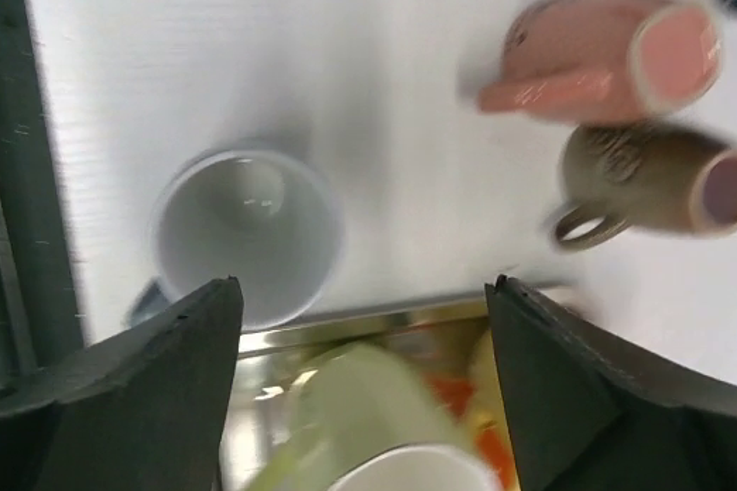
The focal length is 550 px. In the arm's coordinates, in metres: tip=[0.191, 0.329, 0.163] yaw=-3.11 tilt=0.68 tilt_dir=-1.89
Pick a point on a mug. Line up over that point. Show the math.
Mug: at (604, 58)
Where the gripper would land: (302, 203)
Offset right in the image: about 0.123 m
Offset up in the image: about 0.063 m
Image right, in the arm's axes = (cos(yaw), sin(yaw)) = (cos(-3.11), sin(-3.11)) = (-1.000, -0.032)
Image up, in the arm's axes = (-sin(yaw), cos(yaw)) = (0.032, -1.000)
Move = offset right * image right + offset up * image up = 0.123 * (-1.000, -0.032) + 0.063 * (0.032, -1.000) = (-0.121, -0.067) m
New position = tip + move = (0.191, 0.329) + (-0.121, -0.067) = (0.070, 0.262) m
Distance to move = sqrt((-0.121)^2 + (-0.067)^2) = 0.138 m
Lined up before the move (within 0.02 m)? 0.138 >= 0.02, so no
